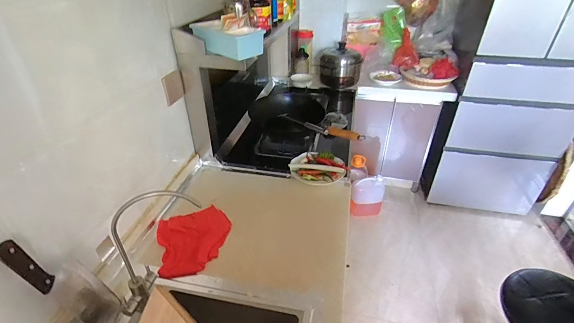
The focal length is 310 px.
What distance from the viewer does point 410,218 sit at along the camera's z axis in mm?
1876

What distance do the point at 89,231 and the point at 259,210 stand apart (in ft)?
1.477

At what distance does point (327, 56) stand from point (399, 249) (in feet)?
3.792

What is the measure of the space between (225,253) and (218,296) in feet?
0.416

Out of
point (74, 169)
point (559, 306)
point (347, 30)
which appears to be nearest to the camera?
point (74, 169)

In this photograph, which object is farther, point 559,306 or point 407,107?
point 407,107

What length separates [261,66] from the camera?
5.581ft

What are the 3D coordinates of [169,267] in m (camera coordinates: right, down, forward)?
(-0.304, 0.275, 0.795)

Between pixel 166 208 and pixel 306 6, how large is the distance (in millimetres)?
1449

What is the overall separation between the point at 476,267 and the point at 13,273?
1.716 m

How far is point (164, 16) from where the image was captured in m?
0.922

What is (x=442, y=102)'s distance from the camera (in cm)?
172.3

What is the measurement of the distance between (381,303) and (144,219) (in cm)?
118.0

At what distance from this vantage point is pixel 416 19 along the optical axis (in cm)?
192.5

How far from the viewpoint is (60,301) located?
609 mm

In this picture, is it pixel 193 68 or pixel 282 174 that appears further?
pixel 282 174

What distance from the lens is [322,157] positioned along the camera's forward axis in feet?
3.725

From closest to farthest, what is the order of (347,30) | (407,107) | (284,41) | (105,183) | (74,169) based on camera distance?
(74,169)
(105,183)
(284,41)
(347,30)
(407,107)

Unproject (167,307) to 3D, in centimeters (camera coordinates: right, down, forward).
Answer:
(-17.9, 21.9, 45.8)

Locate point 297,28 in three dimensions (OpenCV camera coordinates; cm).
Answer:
(5.9, -76.1, 175.5)

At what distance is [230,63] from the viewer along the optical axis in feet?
3.054

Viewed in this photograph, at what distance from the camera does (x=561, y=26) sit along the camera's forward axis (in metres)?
1.491

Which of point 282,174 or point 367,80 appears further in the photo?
point 367,80
